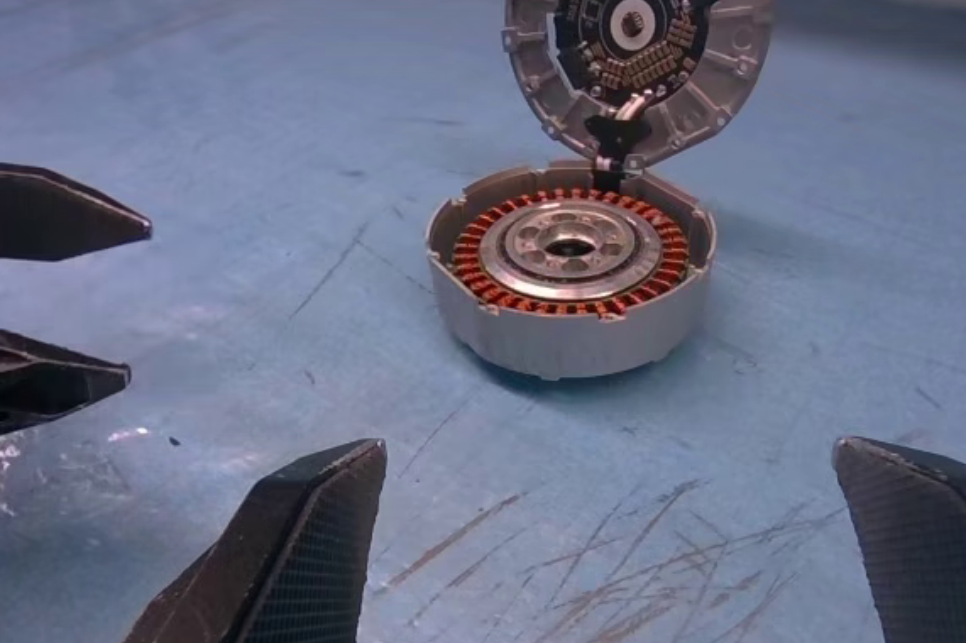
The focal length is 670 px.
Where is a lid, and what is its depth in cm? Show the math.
Position in the image: (592, 44)
Endpoints: (515, 73), (757, 73)
Size in pixels = 757 - 515 = 242 px
True size ≈ 8.6 cm
Depth = focal length × true size / size in pixels = 670 × 8.6 / 242 = 23.8 cm
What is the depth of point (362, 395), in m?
0.220
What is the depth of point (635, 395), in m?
0.215
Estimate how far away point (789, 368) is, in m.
0.221
